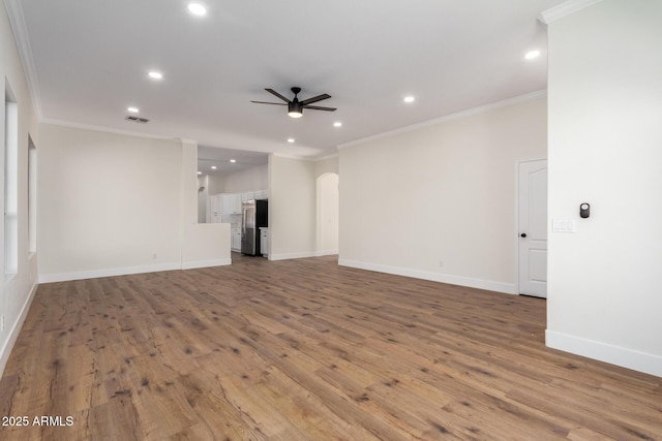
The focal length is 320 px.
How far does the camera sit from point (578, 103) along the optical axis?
270cm

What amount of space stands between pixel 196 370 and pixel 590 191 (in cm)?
348

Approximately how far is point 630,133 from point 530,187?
230 cm

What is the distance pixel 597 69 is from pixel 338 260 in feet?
20.1

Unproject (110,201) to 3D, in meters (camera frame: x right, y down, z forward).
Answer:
(-4.36, -0.37, 6.27)

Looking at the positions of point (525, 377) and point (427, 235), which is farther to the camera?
point (427, 235)

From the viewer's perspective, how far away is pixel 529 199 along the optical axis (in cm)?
470

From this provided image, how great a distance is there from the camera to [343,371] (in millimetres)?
2410

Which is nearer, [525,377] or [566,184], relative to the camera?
[525,377]

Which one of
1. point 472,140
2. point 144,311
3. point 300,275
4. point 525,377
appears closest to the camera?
point 525,377

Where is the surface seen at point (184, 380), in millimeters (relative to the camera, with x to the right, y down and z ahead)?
(-1043, 1143, 2266)

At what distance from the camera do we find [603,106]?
8.46 ft

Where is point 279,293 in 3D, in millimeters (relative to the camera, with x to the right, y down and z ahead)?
(-786, 1127, 4879)

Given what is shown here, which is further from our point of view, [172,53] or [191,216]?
[191,216]

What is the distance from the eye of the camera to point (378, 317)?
3.72 m

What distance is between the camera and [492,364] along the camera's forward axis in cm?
253

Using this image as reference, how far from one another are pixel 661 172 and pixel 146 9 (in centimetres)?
423

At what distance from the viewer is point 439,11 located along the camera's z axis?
2711 millimetres

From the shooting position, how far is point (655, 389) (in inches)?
84.7

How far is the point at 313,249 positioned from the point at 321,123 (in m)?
4.39

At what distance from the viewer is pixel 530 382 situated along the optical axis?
7.38ft

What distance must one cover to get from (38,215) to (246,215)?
190 inches

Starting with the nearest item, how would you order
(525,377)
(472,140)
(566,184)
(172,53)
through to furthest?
(525,377), (566,184), (172,53), (472,140)
